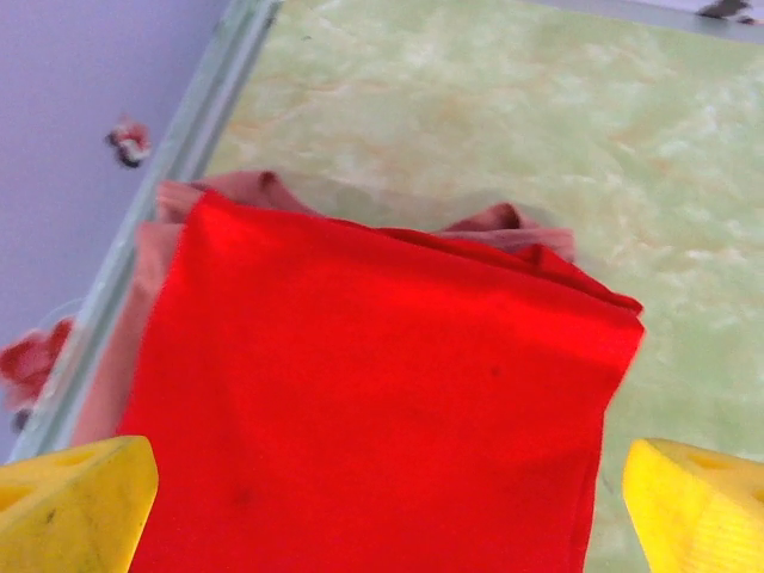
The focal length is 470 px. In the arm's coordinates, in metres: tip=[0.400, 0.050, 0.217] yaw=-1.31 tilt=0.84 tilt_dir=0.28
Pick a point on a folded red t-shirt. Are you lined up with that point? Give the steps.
Folded red t-shirt: pixel (370, 405)
Spot straight below the gripper: (394, 440)
Error right in the image: about -0.012 m
Error up in the image: about 0.017 m
Image right, in the arm's axes = (cos(yaw), sin(yaw)) = (cos(-1.31), sin(-1.31)) = (0.258, -0.966)
Image up, in the arm's axes = (-sin(yaw), cos(yaw)) = (0.966, 0.258)
Move = error right * image right + error up * image up = -0.012 * (0.258, -0.966) + 0.017 * (0.966, 0.258) = (0.013, 0.016) m
New position = tip + move = (0.400, 0.050) + (0.013, 0.016) = (0.413, 0.066) m
Distance to move = sqrt(0.013^2 + 0.016^2) = 0.021 m
Lined up (within 0.02 m)? 0.021 >= 0.02, so no
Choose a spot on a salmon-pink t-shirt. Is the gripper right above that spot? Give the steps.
Salmon-pink t-shirt: pixel (242, 190)
Spot straight below the gripper: (394, 440)
Error right in the image: about -0.104 m
Error up in the image: about 0.160 m
Image right, in the arm's axes = (cos(yaw), sin(yaw)) = (cos(-1.31), sin(-1.31)) = (0.258, -0.966)
Image up, in the arm's axes = (-sin(yaw), cos(yaw)) = (0.966, 0.258)
Move = error right * image right + error up * image up = -0.104 * (0.258, -0.966) + 0.160 * (0.966, 0.258) = (0.128, 0.142) m
New position = tip + move = (0.400, 0.050) + (0.128, 0.142) = (0.528, 0.192) m
Distance to move = sqrt(0.128^2 + 0.142^2) = 0.191 m
Lined up (within 0.02 m)? 0.191 >= 0.02, so no
